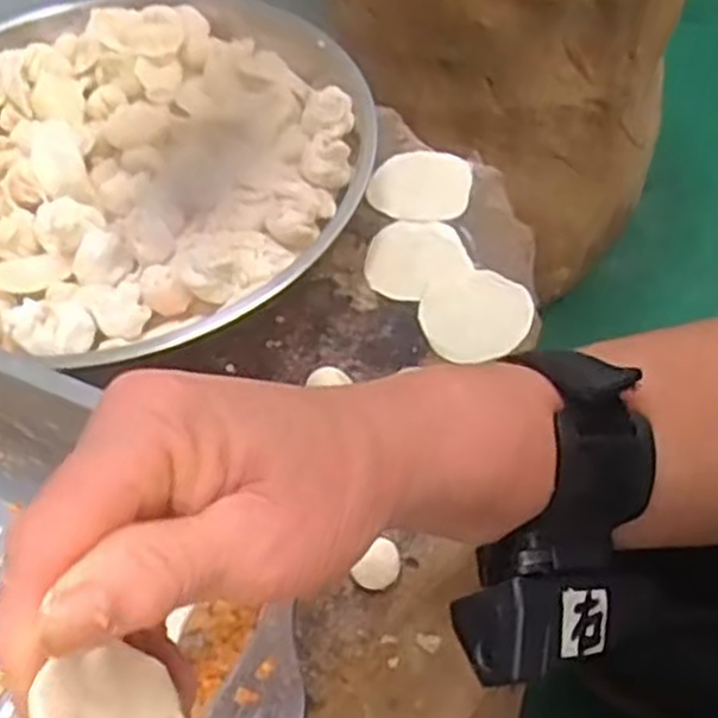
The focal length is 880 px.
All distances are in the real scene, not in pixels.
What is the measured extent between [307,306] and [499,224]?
0.113 metres

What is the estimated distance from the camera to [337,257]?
47.0 cm

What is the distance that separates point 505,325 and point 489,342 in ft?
0.044

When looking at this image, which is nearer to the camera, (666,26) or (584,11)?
(584,11)

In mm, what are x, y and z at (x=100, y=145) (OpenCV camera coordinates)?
(-136, -112, 489)

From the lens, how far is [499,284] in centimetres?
44.6

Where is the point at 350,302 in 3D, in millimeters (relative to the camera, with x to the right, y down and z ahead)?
(-4, -28, 449)

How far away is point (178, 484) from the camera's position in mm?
201

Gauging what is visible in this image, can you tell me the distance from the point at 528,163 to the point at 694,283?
0.356 m

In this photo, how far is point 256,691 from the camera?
0.267 meters

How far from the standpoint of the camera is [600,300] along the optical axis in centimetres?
100.3

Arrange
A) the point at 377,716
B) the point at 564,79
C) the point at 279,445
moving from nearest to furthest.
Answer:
1. the point at 279,445
2. the point at 377,716
3. the point at 564,79

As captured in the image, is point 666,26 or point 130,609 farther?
point 666,26

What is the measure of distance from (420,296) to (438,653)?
181 mm

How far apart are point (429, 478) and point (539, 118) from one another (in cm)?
57.4

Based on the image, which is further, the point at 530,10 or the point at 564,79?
the point at 564,79

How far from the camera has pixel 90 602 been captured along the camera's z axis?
0.182 m

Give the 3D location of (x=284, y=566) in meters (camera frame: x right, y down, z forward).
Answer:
(-0.017, 0.048, 0.204)

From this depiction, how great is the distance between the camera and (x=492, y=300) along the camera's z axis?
1.447 feet

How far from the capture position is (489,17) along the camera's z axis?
639 millimetres

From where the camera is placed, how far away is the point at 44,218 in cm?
46.3

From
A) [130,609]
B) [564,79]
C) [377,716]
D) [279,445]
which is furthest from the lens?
[564,79]

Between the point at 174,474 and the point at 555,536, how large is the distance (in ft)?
0.418
